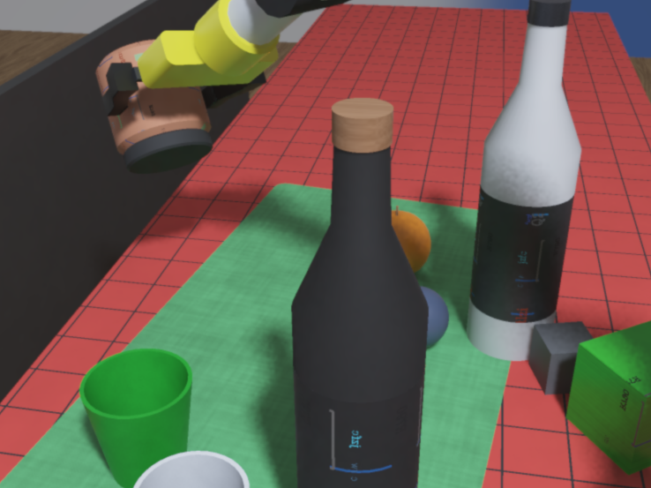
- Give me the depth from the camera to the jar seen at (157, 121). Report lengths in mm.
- ~681mm
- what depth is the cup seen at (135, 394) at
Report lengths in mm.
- ~603mm
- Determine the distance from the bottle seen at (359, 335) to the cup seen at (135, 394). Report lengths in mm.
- ~257mm
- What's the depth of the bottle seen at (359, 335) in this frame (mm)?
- ~413mm
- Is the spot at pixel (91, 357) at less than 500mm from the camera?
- no
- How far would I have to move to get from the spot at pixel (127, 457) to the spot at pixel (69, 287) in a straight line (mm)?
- ~708mm
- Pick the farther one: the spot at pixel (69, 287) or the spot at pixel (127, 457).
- the spot at pixel (69, 287)
